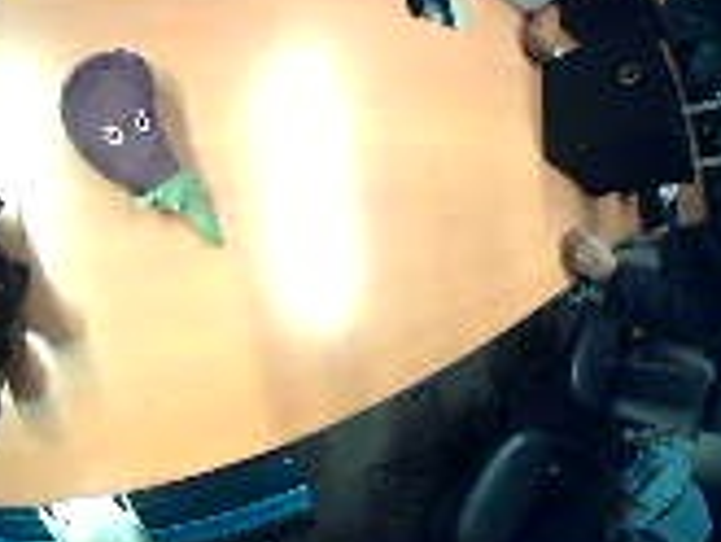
I want the one farther from the camera, point (x=377, y=496) or point (x=220, y=517).
A: point (x=220, y=517)
B: point (x=377, y=496)
B
Tell me how far into the scene point (x=622, y=233) sits, measured from the camera.
A: 886 mm
B: 2257 mm
C: 1414 mm
A
Which is nearer to us in this shot, point (x=517, y=76) or point (x=421, y=41)?
A: point (x=421, y=41)
B: point (x=517, y=76)
A
Between point (x=356, y=356) and point (x=242, y=10), what's the distance?
A: 456 mm
B: 276 mm
C: 753 mm
D: 167 mm
A
In the actual world, point (x=220, y=517) is how far from point (x=421, y=41)?
A: 768 mm
B: 396 mm
C: 1491 mm
A
